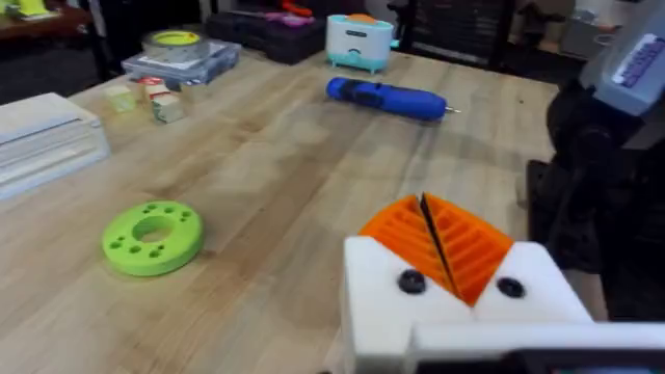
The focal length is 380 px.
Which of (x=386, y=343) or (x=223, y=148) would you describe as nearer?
(x=386, y=343)

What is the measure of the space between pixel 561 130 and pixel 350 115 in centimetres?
32.7

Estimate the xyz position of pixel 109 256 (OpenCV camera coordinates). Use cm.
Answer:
(-19.5, 5.8, 33.6)

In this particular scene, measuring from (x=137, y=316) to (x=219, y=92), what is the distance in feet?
1.463

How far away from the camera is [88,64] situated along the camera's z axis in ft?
9.475

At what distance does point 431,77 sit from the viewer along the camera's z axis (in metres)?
0.809

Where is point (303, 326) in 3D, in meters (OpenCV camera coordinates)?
(-0.022, 0.114, 0.317)

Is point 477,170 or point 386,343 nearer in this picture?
point 386,343

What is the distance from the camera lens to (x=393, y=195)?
46.9 cm

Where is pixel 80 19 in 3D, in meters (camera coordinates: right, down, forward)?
(-0.847, -0.584, 1.286)

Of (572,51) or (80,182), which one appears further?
(572,51)

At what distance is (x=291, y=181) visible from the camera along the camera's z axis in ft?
1.560

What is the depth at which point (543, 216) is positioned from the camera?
0.430 meters

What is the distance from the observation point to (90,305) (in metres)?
0.317

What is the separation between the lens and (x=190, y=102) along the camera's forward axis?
624mm

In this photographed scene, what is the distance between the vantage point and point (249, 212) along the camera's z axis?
1.390 feet

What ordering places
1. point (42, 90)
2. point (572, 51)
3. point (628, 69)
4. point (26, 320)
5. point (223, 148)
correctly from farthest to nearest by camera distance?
point (42, 90), point (572, 51), point (223, 148), point (628, 69), point (26, 320)

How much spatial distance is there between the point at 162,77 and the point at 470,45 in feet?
4.798

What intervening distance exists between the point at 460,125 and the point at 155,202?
1.596 ft

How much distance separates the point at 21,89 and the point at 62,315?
2.935 meters

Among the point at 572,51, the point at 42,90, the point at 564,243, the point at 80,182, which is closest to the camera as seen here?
the point at 564,243

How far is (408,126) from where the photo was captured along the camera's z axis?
62.0cm

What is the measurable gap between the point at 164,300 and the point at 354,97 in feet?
1.489
